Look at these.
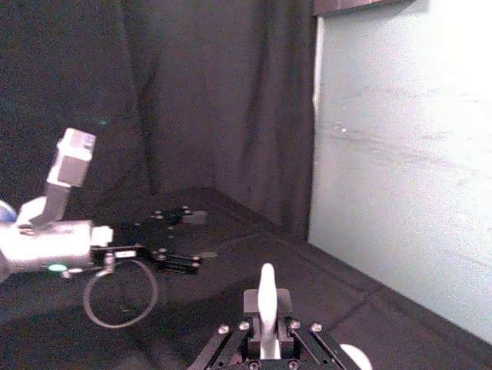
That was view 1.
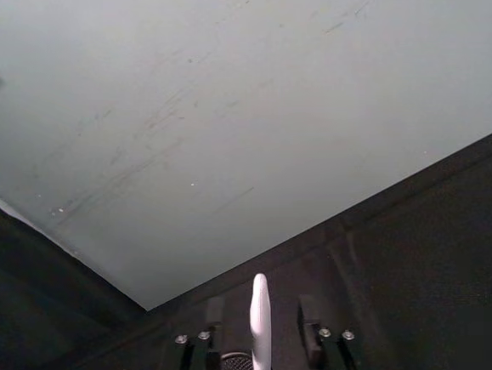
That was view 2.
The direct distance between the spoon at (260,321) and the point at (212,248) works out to 760 mm.
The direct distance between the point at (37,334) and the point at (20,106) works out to 571 mm.
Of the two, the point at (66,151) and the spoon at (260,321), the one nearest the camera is the spoon at (260,321).
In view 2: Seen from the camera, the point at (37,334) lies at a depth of 837 mm.
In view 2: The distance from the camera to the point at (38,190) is 810 mm.
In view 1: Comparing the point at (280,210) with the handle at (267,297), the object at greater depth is the point at (280,210).
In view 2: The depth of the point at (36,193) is 815 mm.
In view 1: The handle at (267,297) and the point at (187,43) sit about 780 mm from each other.
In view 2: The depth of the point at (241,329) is 402 mm.
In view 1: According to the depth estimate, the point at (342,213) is 913 mm from the camera.
